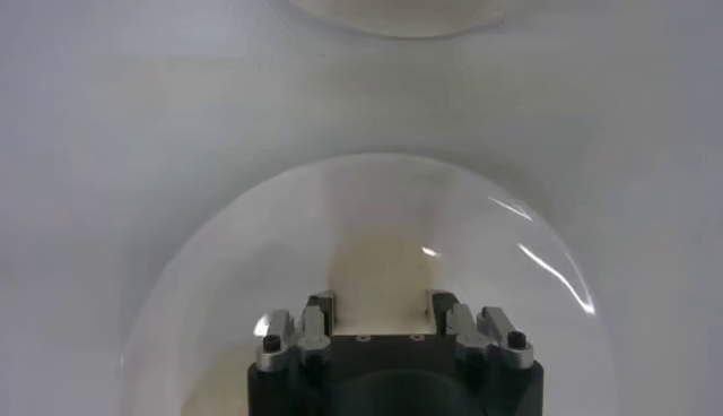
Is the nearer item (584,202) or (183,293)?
(183,293)

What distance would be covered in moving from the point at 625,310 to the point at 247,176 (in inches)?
11.16

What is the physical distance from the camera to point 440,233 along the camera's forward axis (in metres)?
0.247

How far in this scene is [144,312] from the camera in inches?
8.67

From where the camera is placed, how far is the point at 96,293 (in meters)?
0.229

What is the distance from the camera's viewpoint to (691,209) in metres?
0.277

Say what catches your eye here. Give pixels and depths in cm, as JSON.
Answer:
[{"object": "plate", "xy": [520, 305], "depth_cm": 25.6}]

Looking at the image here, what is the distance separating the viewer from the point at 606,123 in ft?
0.884

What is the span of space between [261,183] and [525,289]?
0.190 metres

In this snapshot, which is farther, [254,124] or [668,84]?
[668,84]

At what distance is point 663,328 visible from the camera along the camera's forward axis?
27.3 cm

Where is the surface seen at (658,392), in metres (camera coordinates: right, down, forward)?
(0.217, 0.131, 0.272)

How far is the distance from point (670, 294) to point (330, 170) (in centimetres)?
26.7

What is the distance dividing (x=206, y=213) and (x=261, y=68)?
0.329ft

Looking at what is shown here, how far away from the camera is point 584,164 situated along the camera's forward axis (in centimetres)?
26.7

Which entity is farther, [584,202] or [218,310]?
[584,202]

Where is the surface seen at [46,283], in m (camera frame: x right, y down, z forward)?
(-0.195, 0.042, 0.226)

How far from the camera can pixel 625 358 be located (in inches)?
10.57
